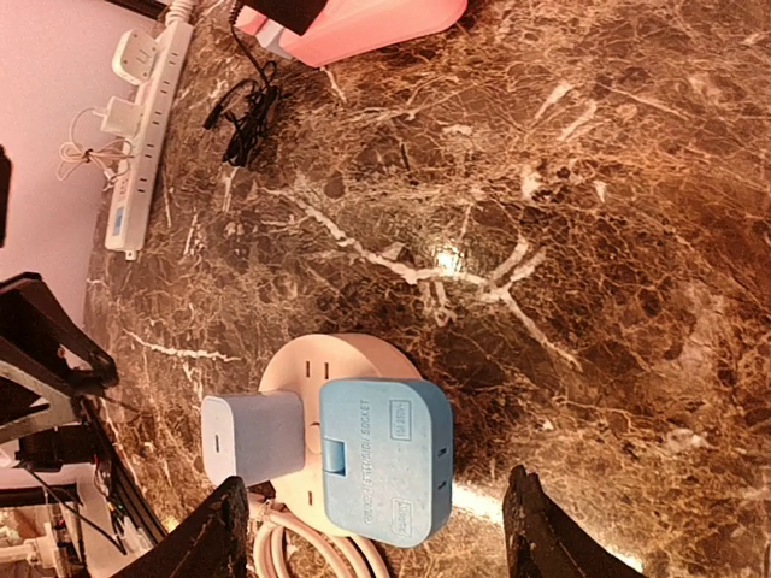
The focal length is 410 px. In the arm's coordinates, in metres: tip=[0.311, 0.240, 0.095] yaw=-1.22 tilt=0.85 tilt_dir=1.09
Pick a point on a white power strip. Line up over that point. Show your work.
White power strip: at (133, 193)
Where the gripper would land: (500, 435)
Offset right in the picture ~ -0.386 m
Offset up in the picture ~ 0.203 m
Picture right, in the arm's axes = (cos(yaw), sin(yaw)) = (cos(-1.22), sin(-1.22)) = (0.344, -0.939)
Picture up, in the arm's axes = (-sin(yaw), cos(yaw)) = (0.939, 0.344)
Move = offset right * picture right + offset up * picture up = -0.386 * (0.344, -0.939) + 0.203 * (0.939, 0.344) = (0.058, 0.432) m
Goal = tip + move = (0.311, 0.240) + (0.058, 0.432) = (0.369, 0.672) m
Length of the move = sqrt(0.058**2 + 0.432**2) = 0.436 m
Already lined up (within 0.02 m)? 0.436 >= 0.02, so no
